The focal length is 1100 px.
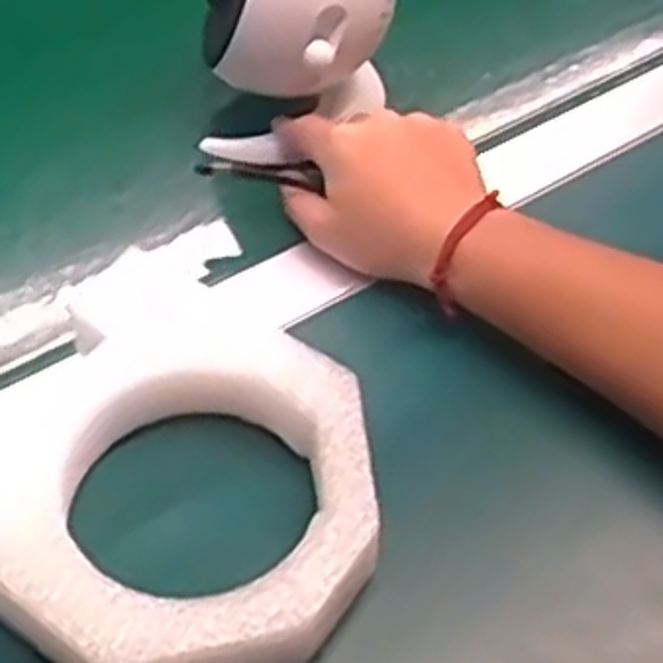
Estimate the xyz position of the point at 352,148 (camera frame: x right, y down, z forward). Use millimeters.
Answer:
(10, -85, 507)

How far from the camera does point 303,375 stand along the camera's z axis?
0.45m

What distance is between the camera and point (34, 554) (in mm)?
397

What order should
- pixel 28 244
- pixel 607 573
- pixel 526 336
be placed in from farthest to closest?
pixel 28 244, pixel 526 336, pixel 607 573

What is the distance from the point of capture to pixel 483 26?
1.58m

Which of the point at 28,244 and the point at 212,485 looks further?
the point at 28,244

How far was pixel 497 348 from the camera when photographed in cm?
49.6

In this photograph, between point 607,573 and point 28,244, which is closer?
point 607,573

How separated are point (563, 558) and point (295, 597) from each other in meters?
0.11

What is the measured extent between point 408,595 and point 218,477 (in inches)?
3.58

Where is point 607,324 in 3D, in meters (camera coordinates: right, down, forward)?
(0.117, -0.004, 0.474)

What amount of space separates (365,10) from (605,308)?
0.629ft

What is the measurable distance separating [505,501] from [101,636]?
6.54 inches

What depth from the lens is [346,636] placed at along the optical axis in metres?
0.42

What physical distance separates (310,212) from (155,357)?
0.374 ft

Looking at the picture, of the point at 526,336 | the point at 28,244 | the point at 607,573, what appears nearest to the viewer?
the point at 607,573

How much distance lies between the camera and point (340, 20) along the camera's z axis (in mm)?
528

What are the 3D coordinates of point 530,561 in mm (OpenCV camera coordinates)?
(76, 87, 440)

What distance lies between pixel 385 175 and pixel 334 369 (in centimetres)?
10.2

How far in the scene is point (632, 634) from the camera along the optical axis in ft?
1.40

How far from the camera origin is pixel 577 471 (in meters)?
0.47

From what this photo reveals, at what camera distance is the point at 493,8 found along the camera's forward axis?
1.55 m
